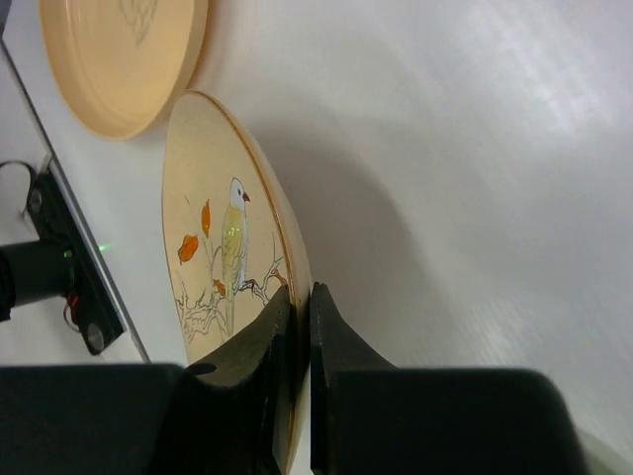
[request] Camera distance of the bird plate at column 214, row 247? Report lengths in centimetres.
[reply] Approximately 21.7 cm.
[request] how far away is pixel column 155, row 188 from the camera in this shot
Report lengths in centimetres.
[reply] Approximately 32.0 cm.
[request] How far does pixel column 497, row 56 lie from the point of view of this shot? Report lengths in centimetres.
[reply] Approximately 16.3 cm.
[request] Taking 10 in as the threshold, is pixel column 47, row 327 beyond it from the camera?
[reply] Yes.
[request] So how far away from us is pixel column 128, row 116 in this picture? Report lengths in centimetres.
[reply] Approximately 30.8 cm.
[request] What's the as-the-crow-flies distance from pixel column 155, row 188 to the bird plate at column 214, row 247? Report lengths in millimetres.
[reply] Approximately 136 mm.
